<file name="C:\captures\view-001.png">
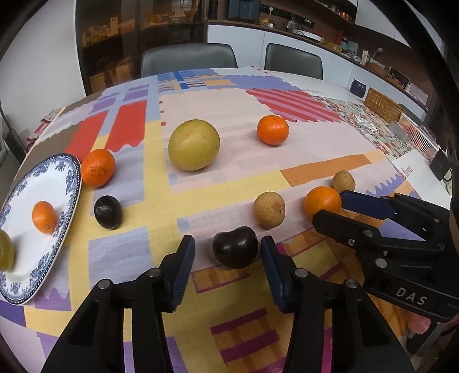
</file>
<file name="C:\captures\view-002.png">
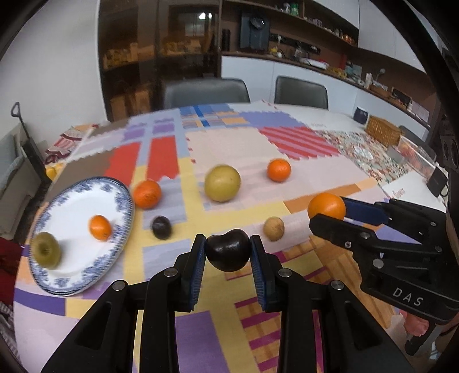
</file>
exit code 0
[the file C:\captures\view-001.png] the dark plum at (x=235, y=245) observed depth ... 10 centimeters
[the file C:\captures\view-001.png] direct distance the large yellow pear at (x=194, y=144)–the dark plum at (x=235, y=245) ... 9 centimeters
